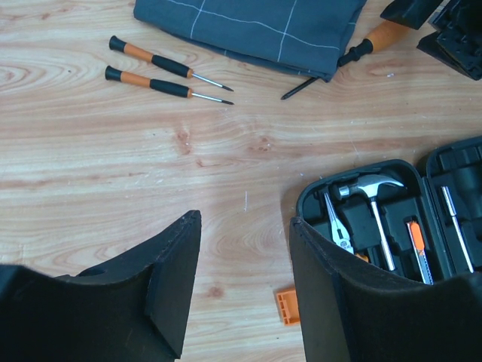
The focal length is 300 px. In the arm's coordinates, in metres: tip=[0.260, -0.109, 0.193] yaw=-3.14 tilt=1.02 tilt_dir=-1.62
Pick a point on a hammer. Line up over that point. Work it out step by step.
Hammer: at (373, 185)
Going straight down, the gripper lands at: (232, 223)
Offset right in the image ≈ 0.151 m
Offset up in the image ≈ 0.045 m
Image right, in the arm's axes = (cos(yaw), sin(yaw)) = (cos(-3.14), sin(-3.14)) = (-1.000, -0.002)
Image up, in the arm's axes = (-sin(yaw), cos(yaw)) = (0.002, -1.000)
Move = offset right · image right + offset up · image up = 0.151 · (-1.000, -0.002) + 0.045 · (0.002, -1.000) = (-0.151, -0.045) m
Target = tip + move = (0.260, -0.109) + (-0.151, -0.045) = (0.109, -0.154) m
Distance to move = √((-0.151)² + (-0.045)²) = 0.158 m
Lined up before the move (within 0.02 m)? 0.158 ≥ 0.02, so no
